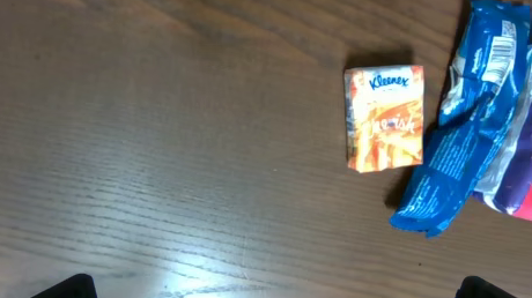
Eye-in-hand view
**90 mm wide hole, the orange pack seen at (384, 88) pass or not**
yes

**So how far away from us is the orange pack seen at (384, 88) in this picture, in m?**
It's 0.26 m away.

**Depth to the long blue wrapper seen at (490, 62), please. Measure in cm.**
27 cm.

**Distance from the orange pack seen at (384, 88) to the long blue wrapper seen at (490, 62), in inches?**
Close to 3 in.

